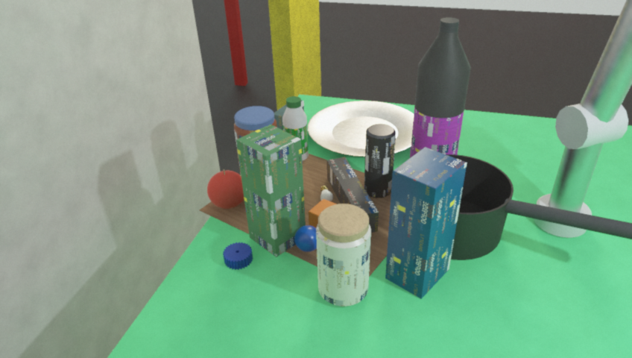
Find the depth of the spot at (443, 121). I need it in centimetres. 86.3 cm
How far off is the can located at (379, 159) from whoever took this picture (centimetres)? 87.8 cm
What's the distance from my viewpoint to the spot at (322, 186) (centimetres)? 93.8 cm
